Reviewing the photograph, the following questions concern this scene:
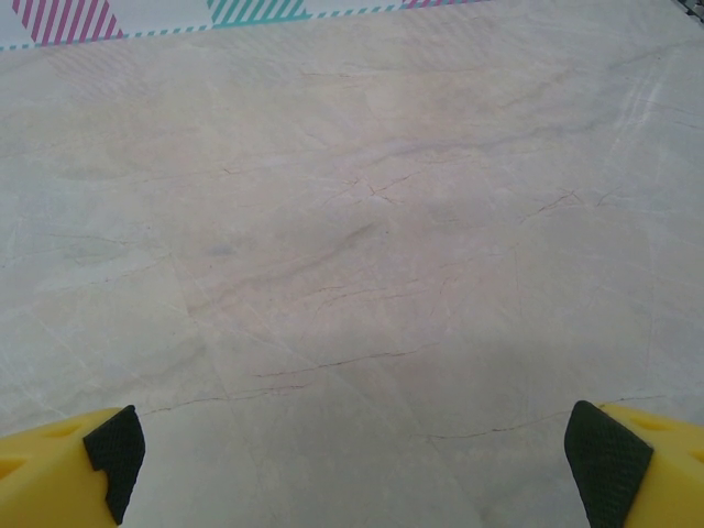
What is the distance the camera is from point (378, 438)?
0.498 feet

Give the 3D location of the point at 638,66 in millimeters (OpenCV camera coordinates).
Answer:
(191, -130, 280)

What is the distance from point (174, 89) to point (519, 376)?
0.976 feet

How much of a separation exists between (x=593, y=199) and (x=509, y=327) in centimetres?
8.9

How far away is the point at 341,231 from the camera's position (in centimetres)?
21.4

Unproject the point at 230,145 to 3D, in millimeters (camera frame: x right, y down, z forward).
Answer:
(-72, -74, 265)

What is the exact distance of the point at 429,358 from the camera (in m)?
0.169

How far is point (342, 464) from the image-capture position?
0.147m

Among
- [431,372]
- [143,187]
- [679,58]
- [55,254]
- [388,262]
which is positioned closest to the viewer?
[431,372]

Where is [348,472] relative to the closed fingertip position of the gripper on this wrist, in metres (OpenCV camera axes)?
(-0.001, 0.035, 0.053)

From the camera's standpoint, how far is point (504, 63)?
29.7 cm

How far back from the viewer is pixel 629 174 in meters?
0.221

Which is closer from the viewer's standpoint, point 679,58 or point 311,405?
point 311,405

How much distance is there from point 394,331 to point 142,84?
0.280 meters

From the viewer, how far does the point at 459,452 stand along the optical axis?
0.480 feet

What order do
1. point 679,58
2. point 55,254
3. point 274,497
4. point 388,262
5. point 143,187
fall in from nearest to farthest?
point 274,497, point 388,262, point 55,254, point 143,187, point 679,58

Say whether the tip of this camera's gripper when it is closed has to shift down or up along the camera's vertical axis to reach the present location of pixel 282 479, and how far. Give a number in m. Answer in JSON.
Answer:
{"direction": "down", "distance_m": 0.038}

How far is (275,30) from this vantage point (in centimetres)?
36.0

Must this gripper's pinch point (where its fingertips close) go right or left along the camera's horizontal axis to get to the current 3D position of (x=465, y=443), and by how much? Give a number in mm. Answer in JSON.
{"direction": "right", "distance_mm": 39}

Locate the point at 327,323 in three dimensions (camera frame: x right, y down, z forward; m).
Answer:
(-0.008, 0.025, 0.182)

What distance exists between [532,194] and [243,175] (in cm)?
15.7

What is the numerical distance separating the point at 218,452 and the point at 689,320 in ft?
0.613

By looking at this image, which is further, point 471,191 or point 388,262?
point 471,191

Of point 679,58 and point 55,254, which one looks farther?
point 679,58

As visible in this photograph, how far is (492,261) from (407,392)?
0.073 meters

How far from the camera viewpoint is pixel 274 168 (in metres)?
0.248

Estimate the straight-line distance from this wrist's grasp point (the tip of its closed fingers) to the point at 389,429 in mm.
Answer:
66
